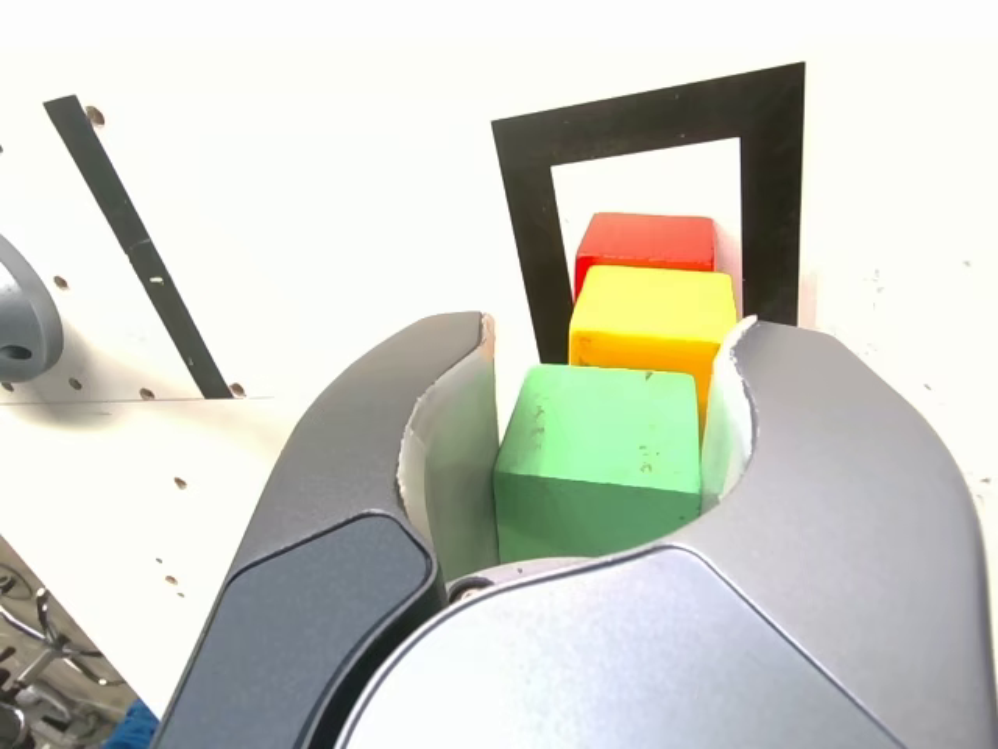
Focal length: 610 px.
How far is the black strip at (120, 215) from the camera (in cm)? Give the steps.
Physical span ≈ 14.8 cm
Opposite edges: (59, 100), (217, 396)
Span in pixels = sqrt((217 - 59)^2 + (396 - 100)^2) = 336 px
Distance = focal length * physical span / span in pixels = 610 * 14.8 / 336 = 26.9 cm
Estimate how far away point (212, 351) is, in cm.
30.5
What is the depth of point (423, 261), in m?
0.244
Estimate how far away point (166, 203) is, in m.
0.264
